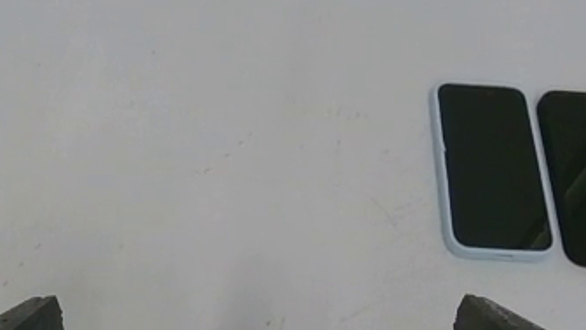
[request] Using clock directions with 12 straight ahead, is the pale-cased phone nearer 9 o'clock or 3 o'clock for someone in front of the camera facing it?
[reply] 9 o'clock
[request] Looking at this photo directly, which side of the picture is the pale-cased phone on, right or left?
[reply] right
